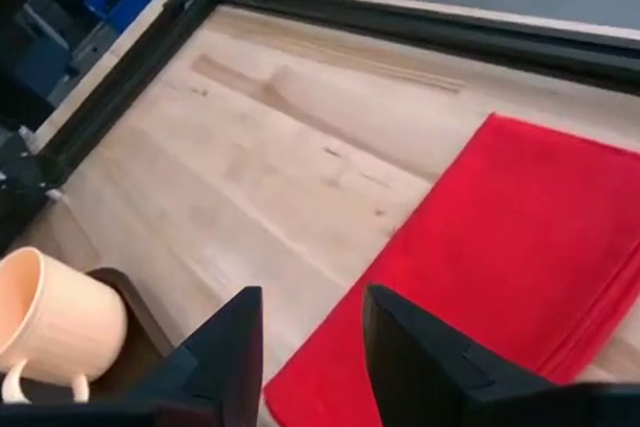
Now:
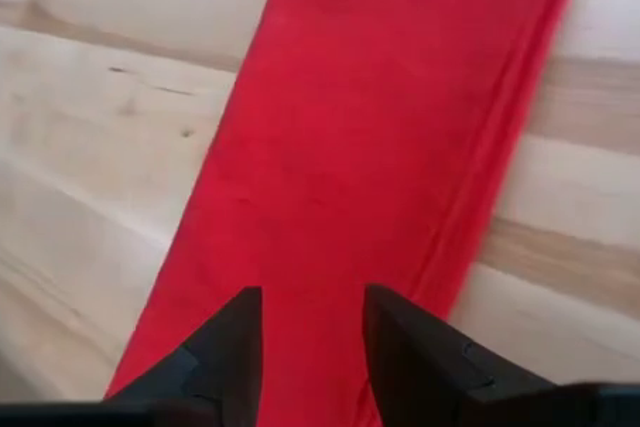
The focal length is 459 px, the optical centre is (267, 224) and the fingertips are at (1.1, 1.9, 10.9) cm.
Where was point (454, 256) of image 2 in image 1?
[576, 356]
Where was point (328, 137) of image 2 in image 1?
[495, 248]
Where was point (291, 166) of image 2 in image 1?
[463, 259]
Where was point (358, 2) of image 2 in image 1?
[540, 164]
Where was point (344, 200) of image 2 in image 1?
[498, 293]
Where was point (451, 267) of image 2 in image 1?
[572, 363]
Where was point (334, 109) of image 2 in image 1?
[504, 230]
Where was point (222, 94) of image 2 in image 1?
[416, 194]
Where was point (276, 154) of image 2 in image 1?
[450, 247]
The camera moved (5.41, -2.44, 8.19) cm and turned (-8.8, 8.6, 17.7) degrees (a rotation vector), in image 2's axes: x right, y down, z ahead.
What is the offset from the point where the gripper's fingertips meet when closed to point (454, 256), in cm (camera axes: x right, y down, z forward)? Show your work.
In image 1: (576, 356)
Lens distortion: small
With the camera's turn undone = (576, 356) rotated by (8.8, -8.6, -17.7) degrees = (493, 196)
Disparity in y = 196 - 256 = -60 px
Pixels from centre = 196 - 224 = -28 px
Depth = (focal length * move down - pixels from centre * move ahead) / disparity = (459 * (-2.44) - (-28) * 8.19) / (-60) = (-1119.96 - (-229.32)) / (-60) = -890.64 / (-60) = 14.8 cm
Right of the camera = (x - centre x) * depth / focal length = (454 - 267) * 14.8 / 459 = 6.0 cm
Down from the camera = (y - centre y) * depth / focal length = (256 - 224) * 14.8 / 459 = 1.0 cm
Offset = (right, down, depth) - fingertips = (6.0, 1.0, 14.8) - (1.1, 1.9, 10.9) = (4.9, -0.9, 3.9) cm
Between the fingers? no
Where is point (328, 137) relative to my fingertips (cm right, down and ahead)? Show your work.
In image 1: (495, 248)
Lens distortion: small
With the camera's turn undone = (495, 248) rotated by (8.8, -8.6, -17.7) degrees = (404, 122)
Disparity in x = 404 - 328 = 76 px
Pixels from centre = 404 - 267 = 137 px
Depth = (focal length * move right - pixels from centre * move ahead) / disparity = (459 * 5.41 - 137 * 8.19) / 76 = (2483.19 - 1122.03) / 76 = 1361.16 / 76 = 17.9 cm
Right of the camera = (x - centre x) * depth / focal length = (328 - 267) * 17.9 / 459 = 2.4 cm
Down from the camera = (y - centre y) * depth / focal length = (137 - 224) * 17.9 / 459 = -3.4 cm
Offset = (right, down, depth) - fingertips = (2.4, -3.4, 17.9) - (1.1, 1.9, 10.9) = (1.3, -5.3, 7.0) cm
Between the fingers? no
